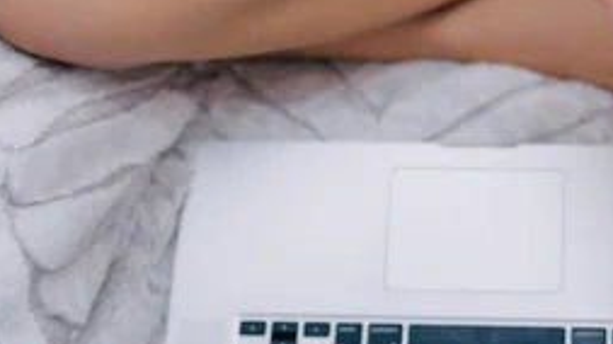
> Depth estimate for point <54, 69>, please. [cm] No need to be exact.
124
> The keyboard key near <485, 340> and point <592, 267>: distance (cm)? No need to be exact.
8
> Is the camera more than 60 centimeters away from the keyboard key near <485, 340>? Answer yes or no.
yes
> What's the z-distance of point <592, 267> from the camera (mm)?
1213
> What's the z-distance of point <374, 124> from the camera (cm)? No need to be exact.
129
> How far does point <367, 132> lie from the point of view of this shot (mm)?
1293
